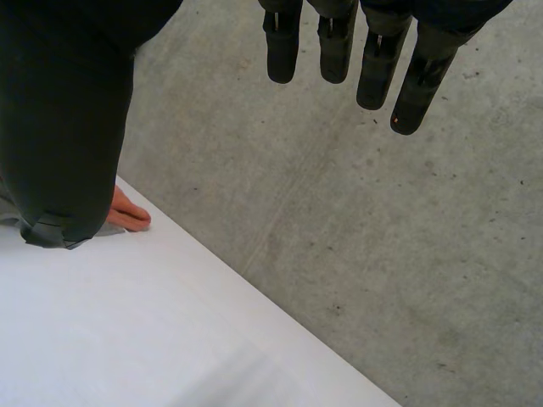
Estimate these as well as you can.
Operator: Less than 100 cm between the lens and the surface at [473, 324]? Answer yes or no.
Robot: Yes
Operator: Less than 20 cm between the lens and the surface at [76, 367]? Answer yes or no.
Robot: No
Operator: Less than 200 cm between the lens and the surface at [219, 47]? Answer yes or no.
Robot: Yes
Operator: Less than 34 cm between the lens and the surface at [168, 113]? Answer yes or no.
Robot: No
Operator: Less than 30 cm between the lens and the surface at [334, 139]? Answer yes or no.
Robot: No
Operator: Less than 20 cm between the lens and the surface at [19, 378]? Answer yes or no.
Robot: No
Operator: Estimate the distance from the camera to the surface at [412, 362].
Robot: 60.5 cm
Operator: Give the 3D distance separating the surface at [473, 324] and the surface at [334, 139].
Robot: 41.4 cm
